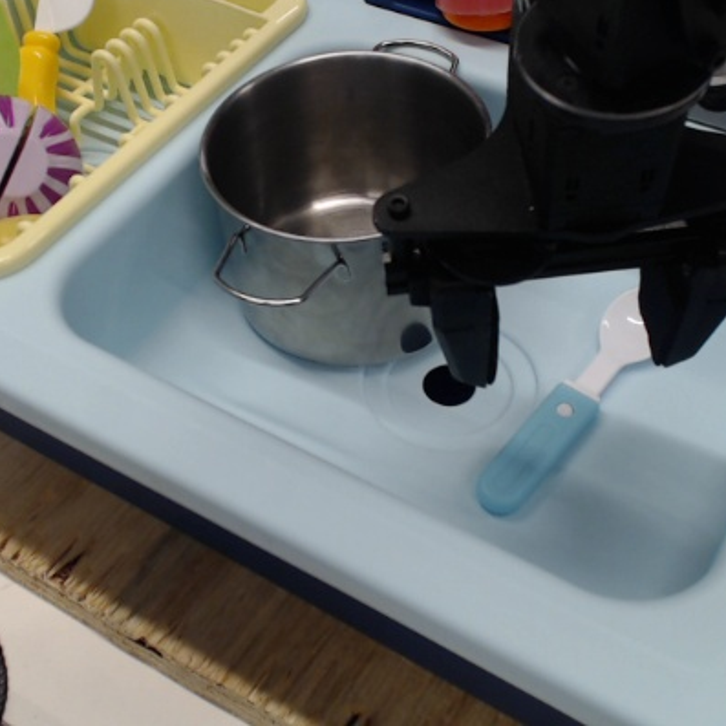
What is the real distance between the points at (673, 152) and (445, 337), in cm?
7.4
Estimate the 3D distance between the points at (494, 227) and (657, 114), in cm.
5.3
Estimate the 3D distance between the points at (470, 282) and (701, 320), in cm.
6.5
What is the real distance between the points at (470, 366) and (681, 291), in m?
0.06
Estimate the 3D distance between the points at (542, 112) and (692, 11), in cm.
4.9
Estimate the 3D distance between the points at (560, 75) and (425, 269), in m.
0.07
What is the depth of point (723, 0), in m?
0.19
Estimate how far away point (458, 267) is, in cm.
26.5
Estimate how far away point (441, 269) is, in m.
0.27
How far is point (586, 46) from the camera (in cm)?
21.1
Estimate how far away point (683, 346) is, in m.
0.29
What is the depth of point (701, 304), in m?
0.28
